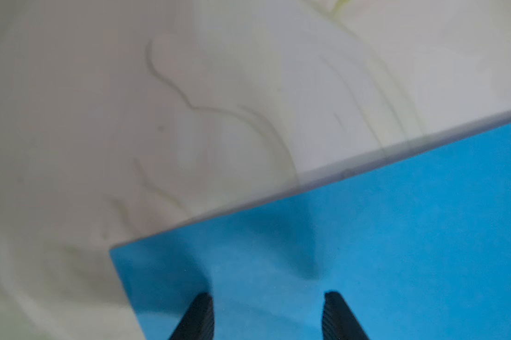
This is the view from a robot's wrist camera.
You're trying to reach the half-hidden bright blue paper sheet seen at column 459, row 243. Move left or right? Tell me briefly. Should be right.
how far in front of the tool tip is the half-hidden bright blue paper sheet, along the approach
Tell me briefly. Around 0.025 m forward.
Vertical offset of the half-hidden bright blue paper sheet w.r.t. gripper axis, tool frame. Tell me briefly. Roughly 0.001 m up.
